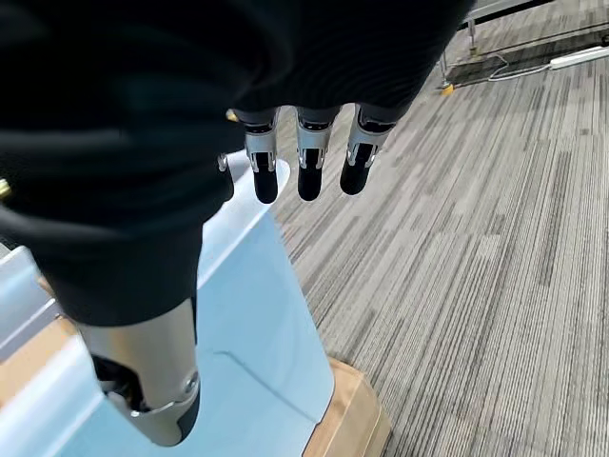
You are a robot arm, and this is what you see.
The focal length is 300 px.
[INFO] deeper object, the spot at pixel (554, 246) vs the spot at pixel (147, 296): the spot at pixel (554, 246)
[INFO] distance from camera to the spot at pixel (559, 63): 1.301 metres
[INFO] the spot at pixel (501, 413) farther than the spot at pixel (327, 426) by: 0.131 metres
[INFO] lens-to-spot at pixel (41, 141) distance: 0.043 metres
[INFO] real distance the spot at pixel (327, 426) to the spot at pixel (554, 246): 0.689 metres
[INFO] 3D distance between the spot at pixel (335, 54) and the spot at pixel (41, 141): 0.059 metres
